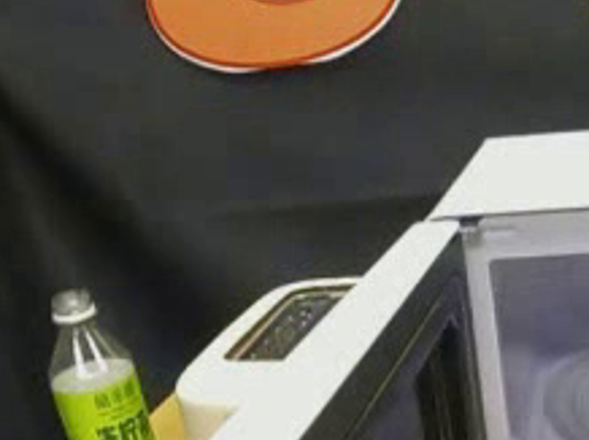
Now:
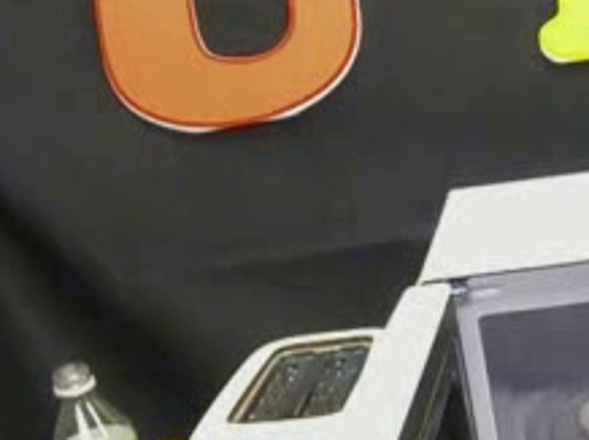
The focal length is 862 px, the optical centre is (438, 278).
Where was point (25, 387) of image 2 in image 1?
[36, 318]
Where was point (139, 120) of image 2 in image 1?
[177, 58]
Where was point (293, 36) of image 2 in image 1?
out of view
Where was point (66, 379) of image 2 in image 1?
[65, 306]
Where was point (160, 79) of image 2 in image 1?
[201, 18]
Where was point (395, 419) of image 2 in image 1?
[354, 348]
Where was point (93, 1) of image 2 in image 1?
out of view
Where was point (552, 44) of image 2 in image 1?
out of view
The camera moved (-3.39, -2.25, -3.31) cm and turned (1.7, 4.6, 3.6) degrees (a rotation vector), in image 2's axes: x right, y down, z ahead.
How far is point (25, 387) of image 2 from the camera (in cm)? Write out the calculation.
Same point in image 1: (36, 318)
Lens distortion: too large to triangulate
Depth ≈ 87.5 cm
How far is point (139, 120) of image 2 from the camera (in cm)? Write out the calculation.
Same point in image 1: (177, 58)
Lens distortion: too large to triangulate
Depth ≈ 81.1 cm
